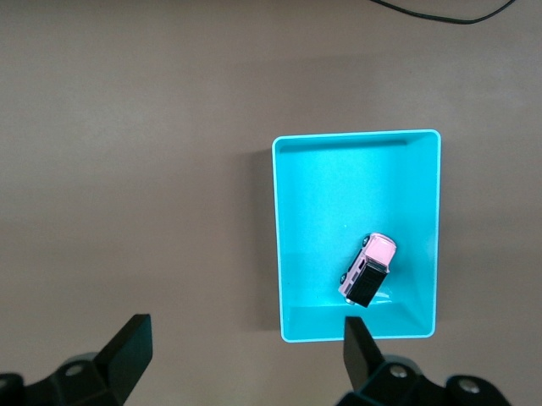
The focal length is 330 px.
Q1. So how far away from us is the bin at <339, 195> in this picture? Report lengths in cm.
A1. 57.5

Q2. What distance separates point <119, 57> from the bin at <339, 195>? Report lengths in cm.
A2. 44.1

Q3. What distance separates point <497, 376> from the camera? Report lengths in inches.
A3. 24.2

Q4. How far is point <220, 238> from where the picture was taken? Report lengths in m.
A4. 0.590

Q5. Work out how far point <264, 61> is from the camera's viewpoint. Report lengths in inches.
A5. 21.3

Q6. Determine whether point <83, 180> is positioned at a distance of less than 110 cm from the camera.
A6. Yes.

